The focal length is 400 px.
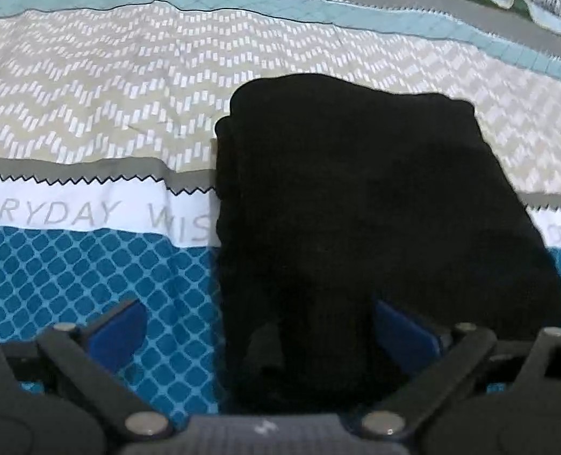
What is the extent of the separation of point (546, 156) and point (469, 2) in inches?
16.93

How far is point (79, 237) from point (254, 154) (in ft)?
0.383

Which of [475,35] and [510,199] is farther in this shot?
[475,35]

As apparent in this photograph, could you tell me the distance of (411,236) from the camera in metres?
0.196

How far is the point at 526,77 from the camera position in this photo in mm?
486

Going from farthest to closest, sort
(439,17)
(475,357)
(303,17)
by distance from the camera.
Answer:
(439,17) → (303,17) → (475,357)

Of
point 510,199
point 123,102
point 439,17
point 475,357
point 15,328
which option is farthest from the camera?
point 439,17

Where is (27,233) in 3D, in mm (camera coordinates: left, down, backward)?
(156, 5, -213)

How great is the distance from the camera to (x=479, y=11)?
23.46 inches

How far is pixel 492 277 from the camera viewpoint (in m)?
0.198

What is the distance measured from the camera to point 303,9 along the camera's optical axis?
474 millimetres

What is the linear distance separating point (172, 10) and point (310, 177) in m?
0.342

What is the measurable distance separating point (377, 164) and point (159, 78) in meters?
0.215

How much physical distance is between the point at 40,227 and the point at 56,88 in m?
0.152

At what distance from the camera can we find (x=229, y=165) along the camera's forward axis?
26.3 cm

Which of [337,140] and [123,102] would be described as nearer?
[337,140]

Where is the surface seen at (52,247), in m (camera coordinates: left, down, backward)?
(0.135, 0.013, -0.212)

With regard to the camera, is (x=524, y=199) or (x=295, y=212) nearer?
(x=295, y=212)

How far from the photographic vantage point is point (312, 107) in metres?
0.224

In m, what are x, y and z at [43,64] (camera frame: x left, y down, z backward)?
(0.225, -0.154, -0.310)

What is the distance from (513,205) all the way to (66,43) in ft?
1.418

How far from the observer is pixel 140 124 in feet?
0.931

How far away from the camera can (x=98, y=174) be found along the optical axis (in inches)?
9.86
